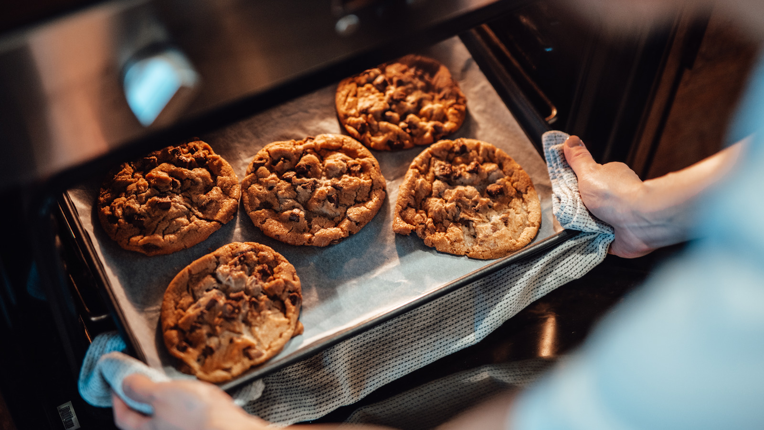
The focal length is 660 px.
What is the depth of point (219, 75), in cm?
32.4
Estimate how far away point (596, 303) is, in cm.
52.1
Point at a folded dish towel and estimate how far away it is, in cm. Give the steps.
Location: (404, 330)
Opposite edges: (91, 403), (610, 239)
Size in pixels = sqrt((610 - 91)**2 + (403 - 239)**2) = 544 px
Real size ~ 39.9 cm
Distance = focal length * real size / size in pixels = 660 * 39.9 / 544 = 48.4 cm
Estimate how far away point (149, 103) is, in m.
0.32
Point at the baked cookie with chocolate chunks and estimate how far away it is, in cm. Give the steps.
Location: (468, 199)
Opposite edges: (400, 186), (539, 217)
Size in pixels = sqrt((539 - 400)**2 + (217 - 186)**2) = 142 px
Real size ~ 11.4 cm
Distance = focal length * real size / size in pixels = 660 * 11.4 / 142 = 53.0 cm
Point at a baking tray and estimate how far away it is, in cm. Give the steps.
Location: (323, 271)
Opposite edges: (109, 294), (545, 164)
Size in pixels = sqrt((545 - 109)**2 + (294 - 164)**2) = 455 px
Real size ~ 34.1 cm
Distance = focal length * real size / size in pixels = 660 * 34.1 / 455 = 49.5 cm
